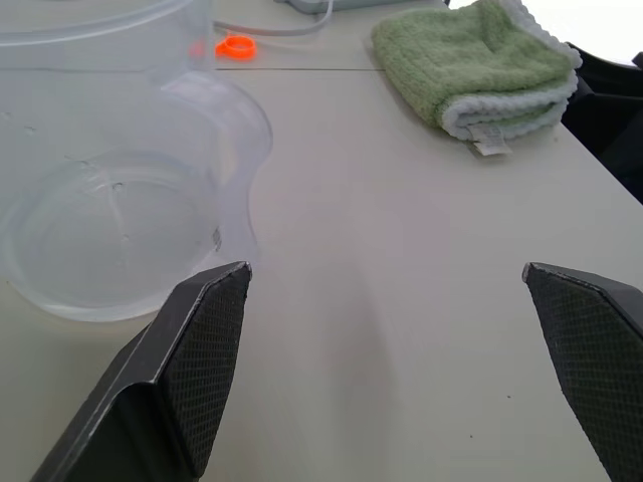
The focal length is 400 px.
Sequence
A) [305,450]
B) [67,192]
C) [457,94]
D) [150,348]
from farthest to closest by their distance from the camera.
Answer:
[457,94] → [67,192] → [305,450] → [150,348]

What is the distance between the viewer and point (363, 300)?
16.8 cm

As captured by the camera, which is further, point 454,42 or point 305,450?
point 454,42

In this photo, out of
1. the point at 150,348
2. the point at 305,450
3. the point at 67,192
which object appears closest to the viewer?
the point at 150,348

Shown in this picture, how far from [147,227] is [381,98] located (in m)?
0.191

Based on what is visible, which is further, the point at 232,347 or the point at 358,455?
the point at 358,455

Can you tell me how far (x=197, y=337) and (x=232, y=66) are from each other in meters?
0.248

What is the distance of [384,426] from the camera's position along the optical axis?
13.6 cm

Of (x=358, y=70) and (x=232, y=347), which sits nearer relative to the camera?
(x=232, y=347)

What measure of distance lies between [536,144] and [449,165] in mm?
89

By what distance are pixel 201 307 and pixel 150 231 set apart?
0.110 meters

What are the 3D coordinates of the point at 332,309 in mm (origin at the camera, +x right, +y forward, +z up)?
(6, 162, -28)

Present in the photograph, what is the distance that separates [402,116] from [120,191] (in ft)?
0.617

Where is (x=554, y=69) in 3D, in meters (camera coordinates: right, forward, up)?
(0.161, 0.268, 0.117)

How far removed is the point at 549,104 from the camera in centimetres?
27.0

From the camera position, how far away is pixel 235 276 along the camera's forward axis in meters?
0.087

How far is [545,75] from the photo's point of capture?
0.268 meters

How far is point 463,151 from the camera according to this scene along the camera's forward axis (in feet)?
0.868

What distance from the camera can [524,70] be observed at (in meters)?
0.272

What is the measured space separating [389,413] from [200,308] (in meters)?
0.098

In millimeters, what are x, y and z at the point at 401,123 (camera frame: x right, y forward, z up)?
(57, 269, 80)

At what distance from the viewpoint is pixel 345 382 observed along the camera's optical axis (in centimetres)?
14.3

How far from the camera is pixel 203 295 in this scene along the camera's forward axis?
0.236 ft
